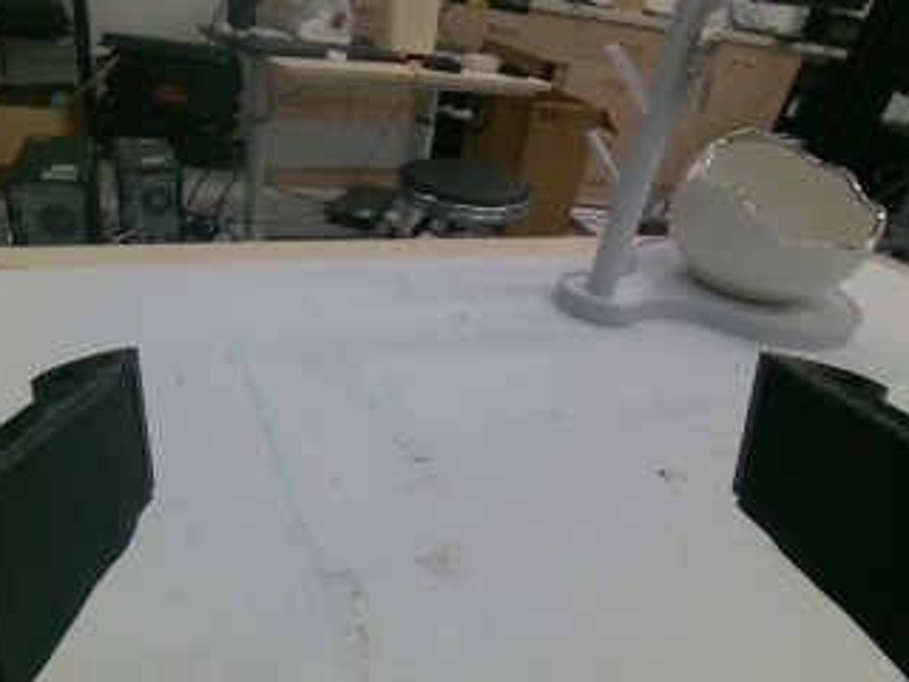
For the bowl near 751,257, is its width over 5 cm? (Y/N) Y.
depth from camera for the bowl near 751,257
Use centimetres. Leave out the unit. 41.7
